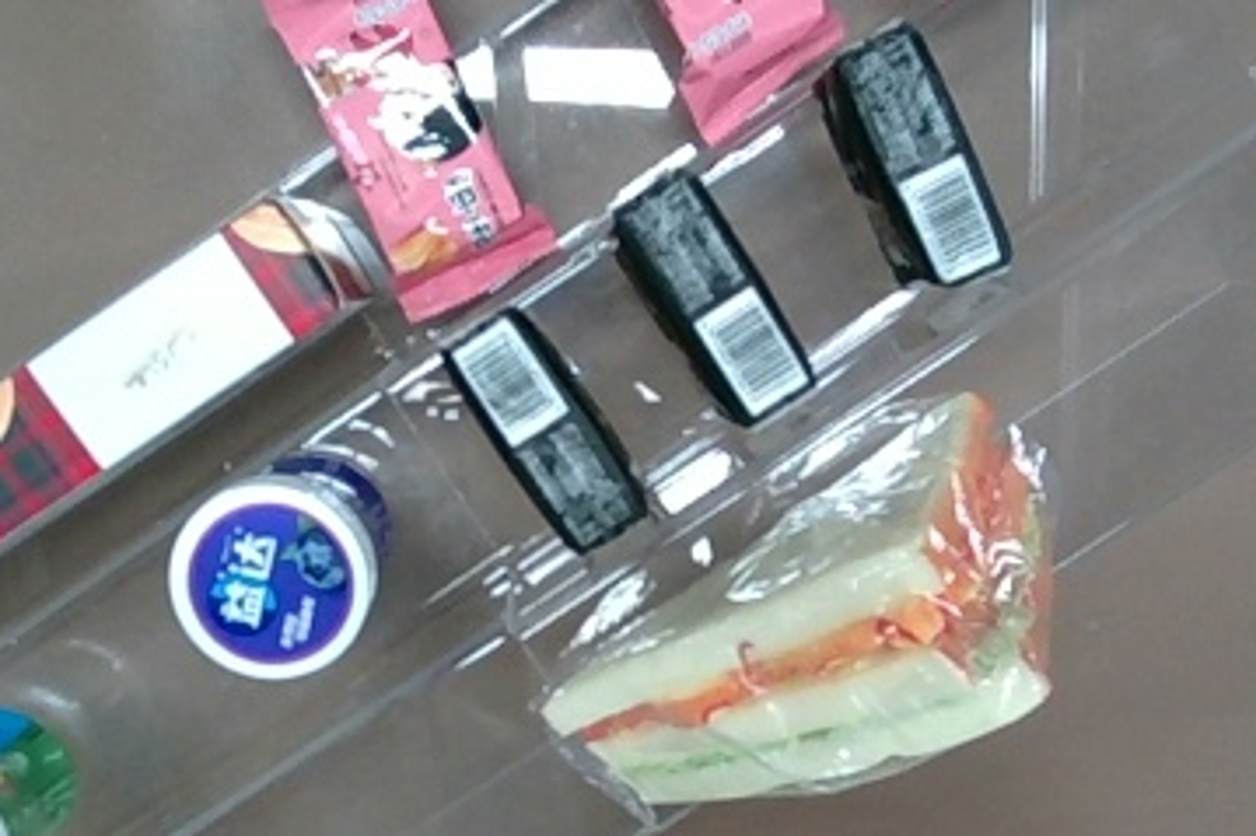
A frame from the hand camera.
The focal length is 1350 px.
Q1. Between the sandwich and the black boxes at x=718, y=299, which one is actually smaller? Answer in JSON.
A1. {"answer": "black boxes"}

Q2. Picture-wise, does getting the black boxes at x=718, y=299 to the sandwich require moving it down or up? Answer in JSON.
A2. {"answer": "down"}

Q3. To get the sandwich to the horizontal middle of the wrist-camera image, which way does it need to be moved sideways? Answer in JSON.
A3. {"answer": "left"}

